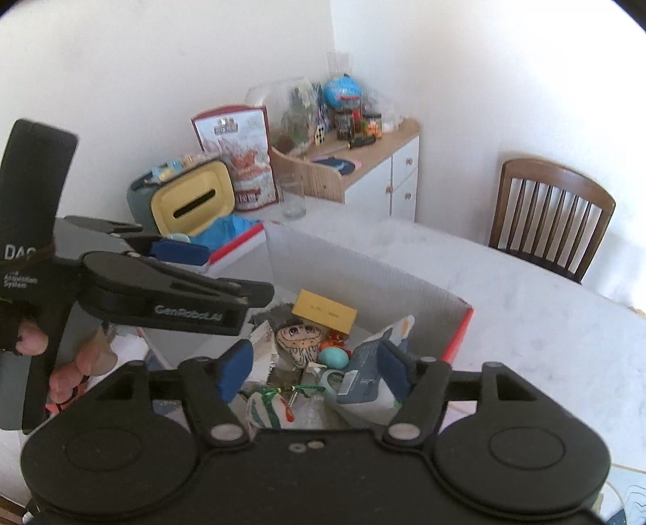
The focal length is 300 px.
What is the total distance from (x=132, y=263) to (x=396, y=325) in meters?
0.243

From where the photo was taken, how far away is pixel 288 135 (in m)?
0.759

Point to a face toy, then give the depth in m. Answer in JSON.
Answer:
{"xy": [301, 337], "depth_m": 0.336}

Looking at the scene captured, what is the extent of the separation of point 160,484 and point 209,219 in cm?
58.9

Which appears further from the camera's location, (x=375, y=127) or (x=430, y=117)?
(x=430, y=117)

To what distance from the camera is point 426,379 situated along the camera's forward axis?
8.1 cm

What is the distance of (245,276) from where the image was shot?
1.302ft

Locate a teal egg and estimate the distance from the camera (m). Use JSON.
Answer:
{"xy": [333, 358], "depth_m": 0.299}

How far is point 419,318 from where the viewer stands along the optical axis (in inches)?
11.73

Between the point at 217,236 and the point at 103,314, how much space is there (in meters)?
0.433

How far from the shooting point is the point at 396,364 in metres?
0.104

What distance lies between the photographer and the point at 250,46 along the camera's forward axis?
2.173 feet

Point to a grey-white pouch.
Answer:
[372, 364]

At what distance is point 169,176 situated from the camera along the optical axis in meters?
0.462

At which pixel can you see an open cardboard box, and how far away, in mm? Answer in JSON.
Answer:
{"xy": [363, 275], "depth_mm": 324}

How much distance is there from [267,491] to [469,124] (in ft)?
3.778

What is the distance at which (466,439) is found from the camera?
0.167 ft

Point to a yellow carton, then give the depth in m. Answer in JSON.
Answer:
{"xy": [325, 312], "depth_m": 0.339}

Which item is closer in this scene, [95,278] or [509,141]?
[95,278]

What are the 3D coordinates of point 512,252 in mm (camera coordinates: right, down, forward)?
(726, -89, 946)

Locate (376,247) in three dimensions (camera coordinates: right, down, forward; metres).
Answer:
(0.101, -0.049, 0.503)

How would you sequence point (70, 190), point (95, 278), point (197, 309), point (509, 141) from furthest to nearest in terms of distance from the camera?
point (509, 141) > point (70, 190) > point (197, 309) > point (95, 278)
